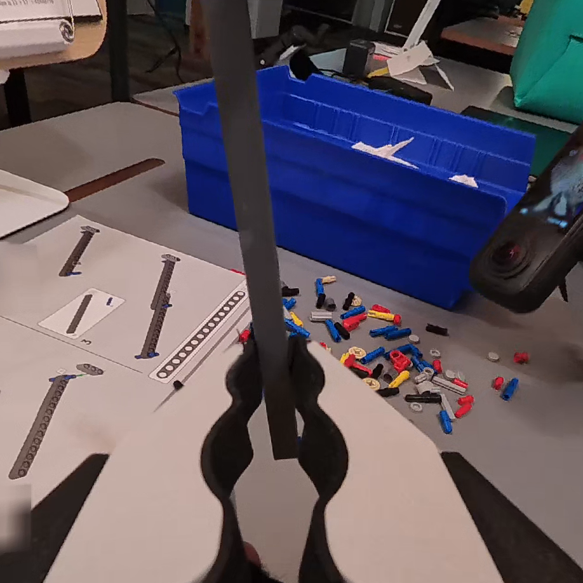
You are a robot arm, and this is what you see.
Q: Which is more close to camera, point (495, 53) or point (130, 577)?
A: point (130, 577)
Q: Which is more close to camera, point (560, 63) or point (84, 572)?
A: point (84, 572)
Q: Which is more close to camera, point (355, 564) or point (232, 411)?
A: point (355, 564)
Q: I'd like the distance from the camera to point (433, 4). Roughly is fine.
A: 155 centimetres
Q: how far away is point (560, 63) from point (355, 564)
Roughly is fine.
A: 132 centimetres
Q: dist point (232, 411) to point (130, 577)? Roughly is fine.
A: 4 centimetres
